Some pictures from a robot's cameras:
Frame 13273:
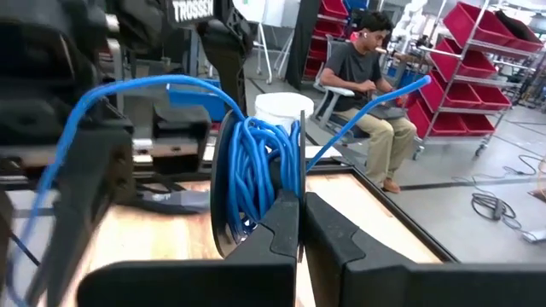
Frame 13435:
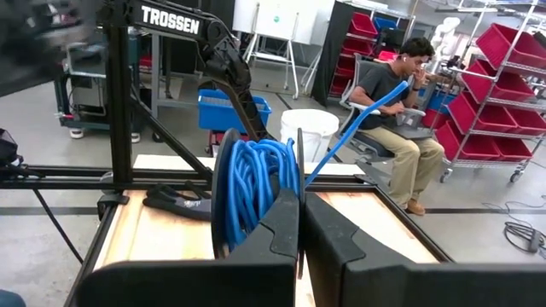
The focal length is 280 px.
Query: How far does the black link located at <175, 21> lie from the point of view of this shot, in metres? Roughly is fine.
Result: roughly 0.4 m
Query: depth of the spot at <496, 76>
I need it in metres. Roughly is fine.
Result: roughly 2.5 m
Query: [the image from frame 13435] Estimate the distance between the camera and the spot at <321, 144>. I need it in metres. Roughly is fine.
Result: roughly 2.0 m
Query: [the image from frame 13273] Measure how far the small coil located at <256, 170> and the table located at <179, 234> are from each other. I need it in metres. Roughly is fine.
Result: roughly 0.5 m
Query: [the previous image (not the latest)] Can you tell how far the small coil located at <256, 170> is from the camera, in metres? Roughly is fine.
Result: roughly 0.1 m
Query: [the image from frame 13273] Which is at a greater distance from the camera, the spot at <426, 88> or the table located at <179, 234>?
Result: the spot at <426, 88>
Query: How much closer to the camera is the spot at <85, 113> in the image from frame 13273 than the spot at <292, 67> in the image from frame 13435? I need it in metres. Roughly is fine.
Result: 4.9 m
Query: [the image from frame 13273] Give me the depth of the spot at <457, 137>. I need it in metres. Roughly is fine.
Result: roughly 3.1 m
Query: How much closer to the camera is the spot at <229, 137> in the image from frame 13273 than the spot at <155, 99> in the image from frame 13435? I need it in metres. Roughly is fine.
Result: 2.3 m
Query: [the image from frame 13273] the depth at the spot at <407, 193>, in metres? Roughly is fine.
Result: roughly 2.4 m
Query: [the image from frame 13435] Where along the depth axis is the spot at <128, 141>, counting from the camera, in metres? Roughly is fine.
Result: roughly 0.6 m
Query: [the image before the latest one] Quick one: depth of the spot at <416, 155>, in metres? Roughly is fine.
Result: roughly 3.1 m
